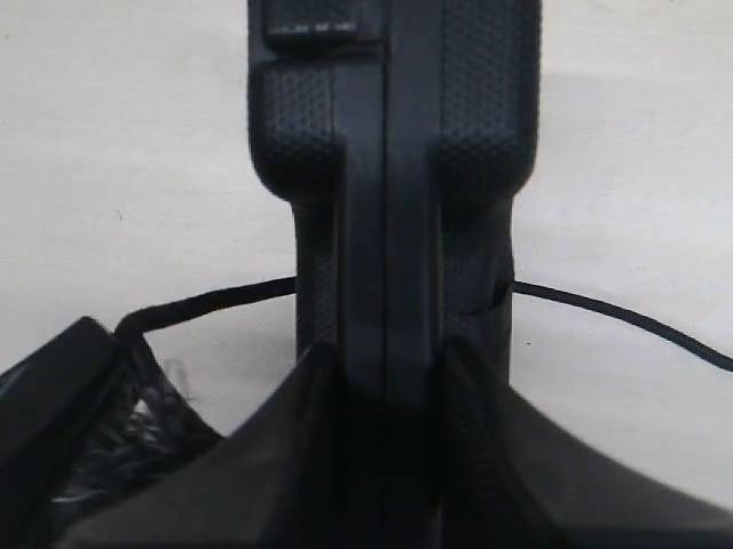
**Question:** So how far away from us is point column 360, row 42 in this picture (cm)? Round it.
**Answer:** 10 cm

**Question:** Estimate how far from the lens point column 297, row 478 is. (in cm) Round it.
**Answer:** 7 cm

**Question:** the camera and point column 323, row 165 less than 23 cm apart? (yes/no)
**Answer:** yes

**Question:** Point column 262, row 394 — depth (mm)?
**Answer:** 339 mm

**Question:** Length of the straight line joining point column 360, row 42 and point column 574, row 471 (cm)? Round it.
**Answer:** 8 cm

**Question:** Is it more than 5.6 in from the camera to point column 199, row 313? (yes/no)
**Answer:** yes

